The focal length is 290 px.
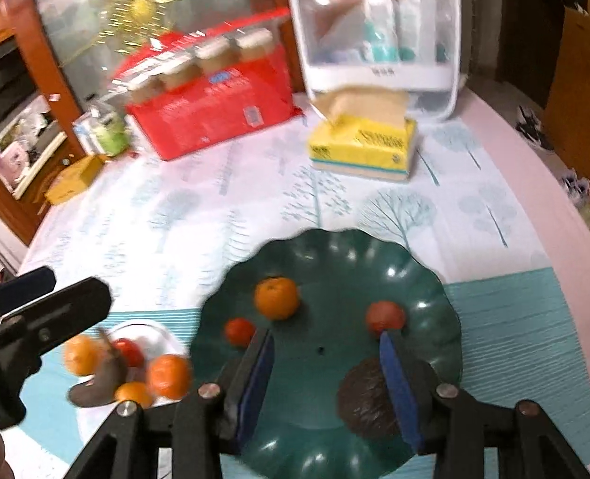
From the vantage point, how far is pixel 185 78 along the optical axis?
1.304 feet

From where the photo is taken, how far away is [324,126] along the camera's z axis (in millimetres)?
372

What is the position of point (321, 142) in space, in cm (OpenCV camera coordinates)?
(3.2, -12.7, 36.0)

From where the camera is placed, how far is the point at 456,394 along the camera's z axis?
64 mm

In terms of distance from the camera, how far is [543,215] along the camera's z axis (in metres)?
0.268

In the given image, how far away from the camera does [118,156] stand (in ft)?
2.033

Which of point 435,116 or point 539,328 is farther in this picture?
point 435,116

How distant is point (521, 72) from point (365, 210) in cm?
287.7

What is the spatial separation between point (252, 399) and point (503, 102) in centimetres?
268.5

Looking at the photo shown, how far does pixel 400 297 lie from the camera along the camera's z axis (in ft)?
0.802

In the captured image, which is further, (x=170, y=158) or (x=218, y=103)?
(x=170, y=158)

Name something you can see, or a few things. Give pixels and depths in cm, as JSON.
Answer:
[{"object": "small red tomato", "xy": [240, 331], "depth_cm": 24.1}, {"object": "green plate", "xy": [425, 299], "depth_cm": 22.9}, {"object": "orange mandarin", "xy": [277, 298], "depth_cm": 24.7}, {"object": "yellow tissue box", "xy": [364, 146], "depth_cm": 33.5}]

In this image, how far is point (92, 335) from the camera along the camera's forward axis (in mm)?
308

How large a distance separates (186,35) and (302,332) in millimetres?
478

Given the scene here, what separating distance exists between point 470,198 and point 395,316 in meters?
0.204

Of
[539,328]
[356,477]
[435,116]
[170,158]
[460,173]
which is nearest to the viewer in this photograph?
[356,477]

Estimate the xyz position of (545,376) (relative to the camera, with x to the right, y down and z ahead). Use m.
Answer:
(0.226, 0.123, 0.165)

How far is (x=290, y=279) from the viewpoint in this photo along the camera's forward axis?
0.944 feet
